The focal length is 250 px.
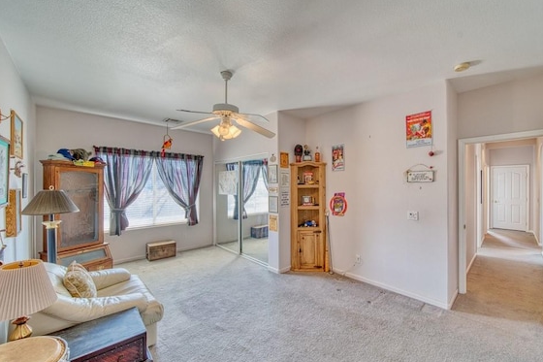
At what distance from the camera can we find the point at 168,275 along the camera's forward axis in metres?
4.03

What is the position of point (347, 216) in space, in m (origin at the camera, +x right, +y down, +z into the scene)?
(1.21, 0.57, 3.81)

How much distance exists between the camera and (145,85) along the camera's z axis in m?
3.07

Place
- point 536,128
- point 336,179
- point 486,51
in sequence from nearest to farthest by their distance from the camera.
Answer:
point 486,51, point 536,128, point 336,179

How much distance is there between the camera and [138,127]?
4.90 m

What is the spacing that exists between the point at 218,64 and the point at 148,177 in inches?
130

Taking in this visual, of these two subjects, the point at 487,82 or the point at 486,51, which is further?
the point at 487,82

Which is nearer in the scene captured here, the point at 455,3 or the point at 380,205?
the point at 455,3

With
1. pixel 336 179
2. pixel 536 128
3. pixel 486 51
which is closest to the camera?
pixel 486 51

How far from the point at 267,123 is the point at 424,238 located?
2907mm

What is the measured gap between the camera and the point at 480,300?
289 cm

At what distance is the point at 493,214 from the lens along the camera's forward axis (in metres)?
7.17

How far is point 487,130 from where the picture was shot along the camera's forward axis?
2883mm

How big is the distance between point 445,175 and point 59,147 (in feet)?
18.4

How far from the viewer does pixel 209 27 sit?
6.22 feet

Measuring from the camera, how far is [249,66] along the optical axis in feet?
8.20

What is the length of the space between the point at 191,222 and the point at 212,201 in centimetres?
71

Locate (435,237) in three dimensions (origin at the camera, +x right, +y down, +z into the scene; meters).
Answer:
(1.97, 0.67, 2.83)

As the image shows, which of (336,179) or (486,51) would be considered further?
(336,179)

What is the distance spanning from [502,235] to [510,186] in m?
1.58

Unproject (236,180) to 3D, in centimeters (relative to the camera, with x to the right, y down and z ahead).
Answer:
(-71, -1, 513)

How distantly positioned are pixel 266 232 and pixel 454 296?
3139 millimetres

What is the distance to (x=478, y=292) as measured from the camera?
122 inches
